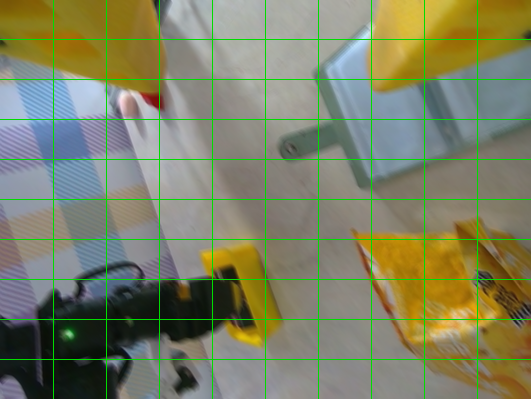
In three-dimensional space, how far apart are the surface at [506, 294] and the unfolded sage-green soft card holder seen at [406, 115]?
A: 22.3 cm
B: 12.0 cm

B

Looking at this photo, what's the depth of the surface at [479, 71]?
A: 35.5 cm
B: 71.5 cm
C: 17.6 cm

C

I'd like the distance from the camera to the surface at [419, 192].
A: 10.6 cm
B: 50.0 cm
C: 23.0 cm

C

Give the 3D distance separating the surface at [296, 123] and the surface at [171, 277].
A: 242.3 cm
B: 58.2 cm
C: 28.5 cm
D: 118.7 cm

B

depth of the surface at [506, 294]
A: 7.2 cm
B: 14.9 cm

B

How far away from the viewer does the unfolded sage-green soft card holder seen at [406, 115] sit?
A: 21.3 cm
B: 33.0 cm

A

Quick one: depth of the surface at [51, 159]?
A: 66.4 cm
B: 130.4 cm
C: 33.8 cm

A

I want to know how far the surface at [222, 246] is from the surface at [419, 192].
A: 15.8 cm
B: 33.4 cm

B

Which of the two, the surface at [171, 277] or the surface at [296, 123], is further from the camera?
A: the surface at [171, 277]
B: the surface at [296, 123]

A

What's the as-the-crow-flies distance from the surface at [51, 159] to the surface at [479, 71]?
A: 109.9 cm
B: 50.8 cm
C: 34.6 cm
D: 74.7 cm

D

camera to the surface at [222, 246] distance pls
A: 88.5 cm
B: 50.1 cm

B

